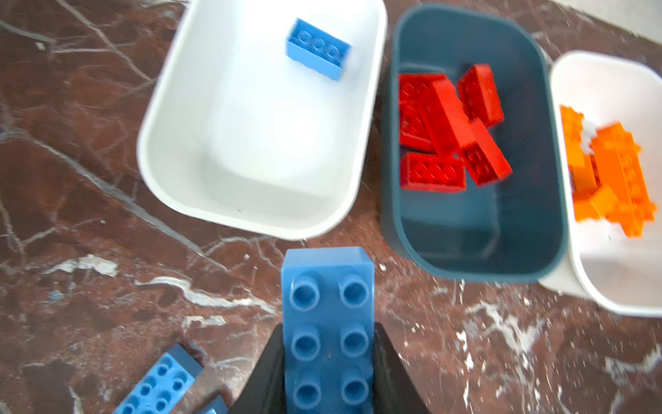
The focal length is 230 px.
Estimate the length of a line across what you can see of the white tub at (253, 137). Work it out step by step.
Physical size ≈ 16.5 cm
Edges: (157, 85), (369, 126)
Size in pixels = √((369 - 157)² + (126 - 85)²) = 216 px
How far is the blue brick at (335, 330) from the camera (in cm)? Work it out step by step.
Physical size ≈ 3.0 cm
Edges: (283, 330), (373, 330)
Size in pixels = 373 - 283 = 90 px
Distance from the camera = focal length × physical size / size in pixels = 230 × 3.0 / 90 = 7.7 cm
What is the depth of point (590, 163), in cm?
27.4
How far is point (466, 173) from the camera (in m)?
0.273
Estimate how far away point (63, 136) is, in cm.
22.0
